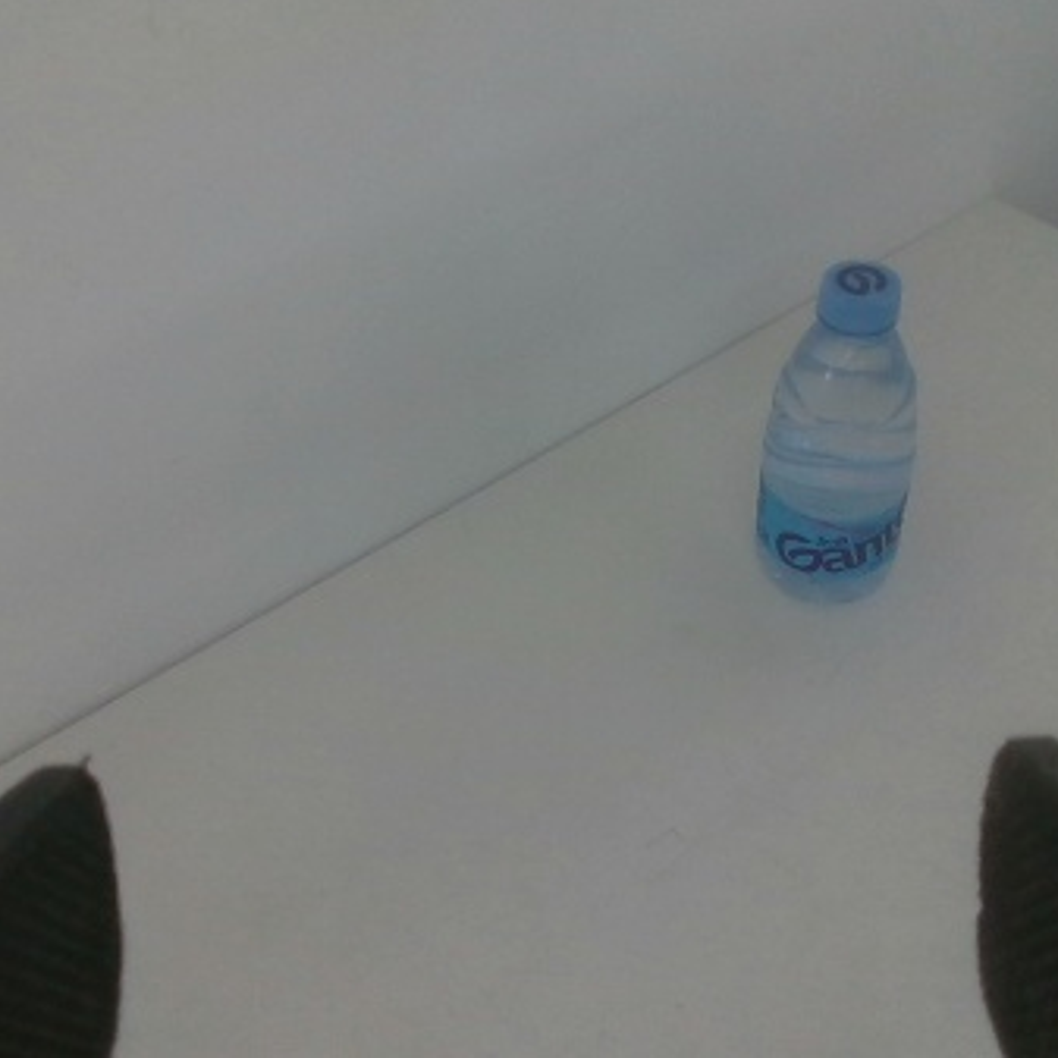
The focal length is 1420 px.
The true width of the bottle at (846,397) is 5.9 centimetres.
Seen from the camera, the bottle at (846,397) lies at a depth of 57.7 centimetres.
